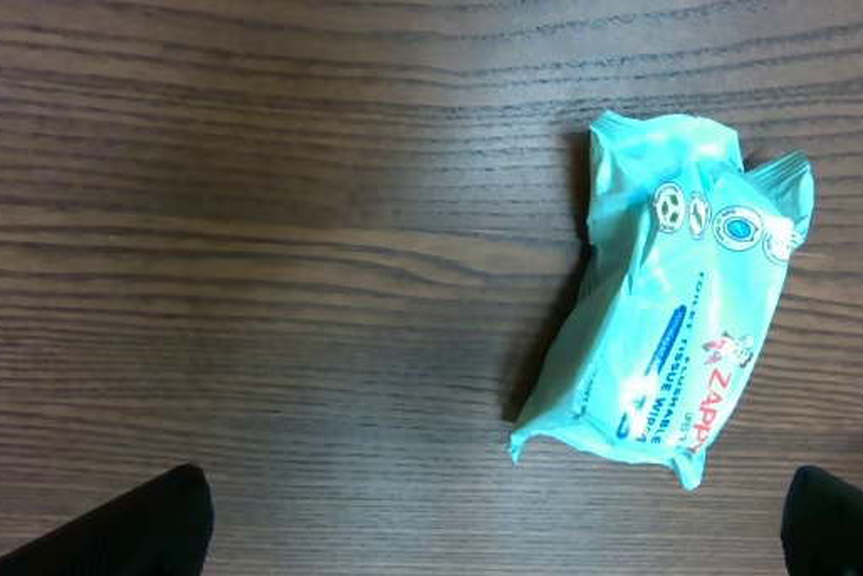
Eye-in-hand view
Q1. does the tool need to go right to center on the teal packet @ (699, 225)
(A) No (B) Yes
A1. B

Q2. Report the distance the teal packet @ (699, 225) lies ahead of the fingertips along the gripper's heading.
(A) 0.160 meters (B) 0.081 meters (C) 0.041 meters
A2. B

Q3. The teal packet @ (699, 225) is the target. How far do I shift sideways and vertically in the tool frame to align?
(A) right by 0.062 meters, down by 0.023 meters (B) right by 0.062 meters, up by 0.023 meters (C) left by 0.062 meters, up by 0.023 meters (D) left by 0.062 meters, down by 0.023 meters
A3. B

